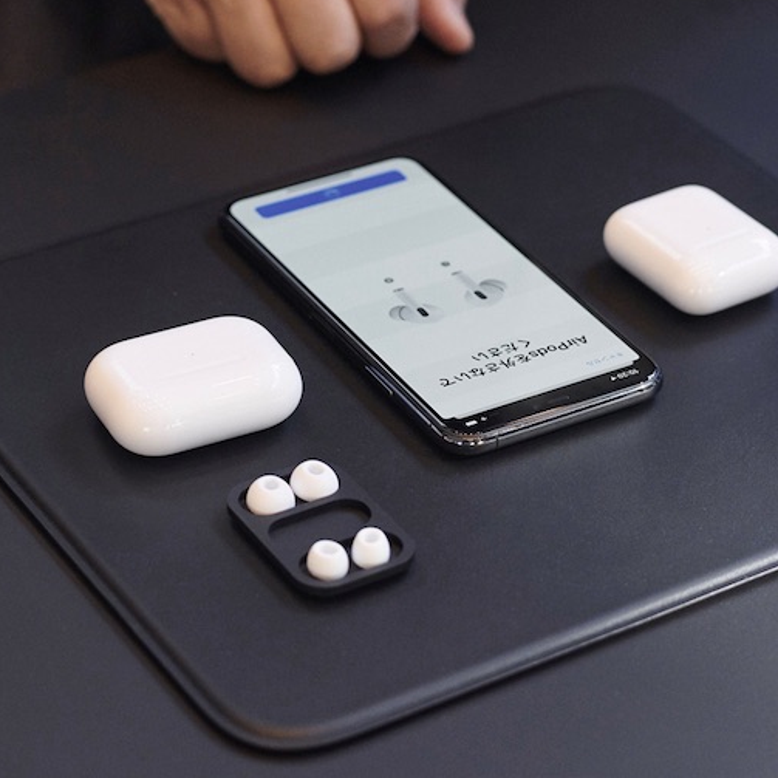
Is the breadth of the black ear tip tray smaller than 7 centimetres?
Yes.
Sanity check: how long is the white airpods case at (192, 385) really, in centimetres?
5.9 centimetres.
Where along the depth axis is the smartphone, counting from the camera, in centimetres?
85.3 centimetres.
